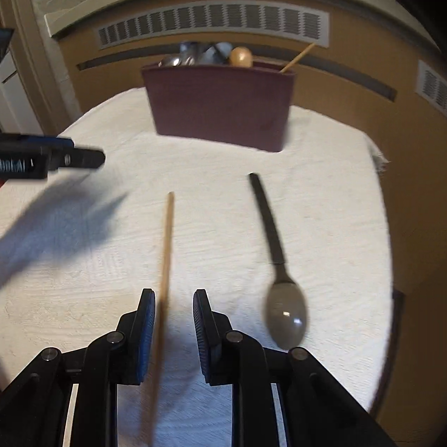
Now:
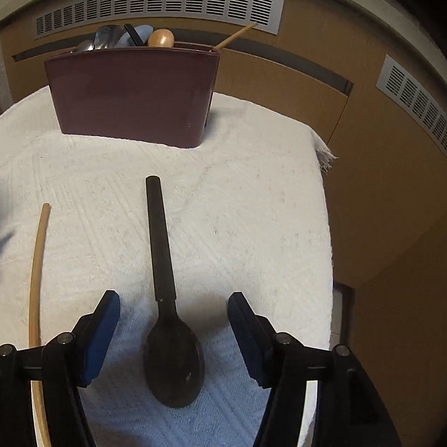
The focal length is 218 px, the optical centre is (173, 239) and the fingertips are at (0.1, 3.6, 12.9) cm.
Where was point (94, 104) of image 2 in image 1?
[191, 111]
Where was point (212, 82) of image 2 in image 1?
[290, 98]
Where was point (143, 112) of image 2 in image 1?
[235, 120]
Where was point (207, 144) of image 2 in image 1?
[287, 149]
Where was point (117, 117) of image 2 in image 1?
[211, 123]
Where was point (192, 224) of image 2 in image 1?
[288, 210]
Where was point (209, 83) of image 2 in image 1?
[288, 99]
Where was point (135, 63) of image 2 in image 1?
[226, 79]
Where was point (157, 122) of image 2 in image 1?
[248, 129]
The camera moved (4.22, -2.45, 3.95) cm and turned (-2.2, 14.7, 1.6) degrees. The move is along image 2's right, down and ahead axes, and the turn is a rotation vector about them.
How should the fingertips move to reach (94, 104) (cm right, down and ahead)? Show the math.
Match in image 1: (191, 111)
Lens distortion: too large to triangulate
Depth by eye ≈ 18.5 cm
Right of the camera ≈ -8.2 cm
Down from the camera ≈ -14.0 cm
From the fingertips = (right, down, depth) - fingertips = (-8.2, -14.0, 18.5) - (0.1, 3.6, 12.9) = (-8.3, -17.6, 5.6) cm
Would closing now pinch that exact spot? no
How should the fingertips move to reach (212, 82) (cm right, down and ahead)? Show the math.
Match in image 1: (290, 98)
Lens distortion: too large to triangulate
Depth by eye ≈ 15.5 cm
Right of the camera ≈ 3.4 cm
Down from the camera ≈ -13.9 cm
From the fingertips = (right, down, depth) - fingertips = (3.4, -13.9, 15.5) - (0.1, 3.6, 12.9) = (3.3, -17.5, 2.6) cm
Would closing now pinch that exact spot? no
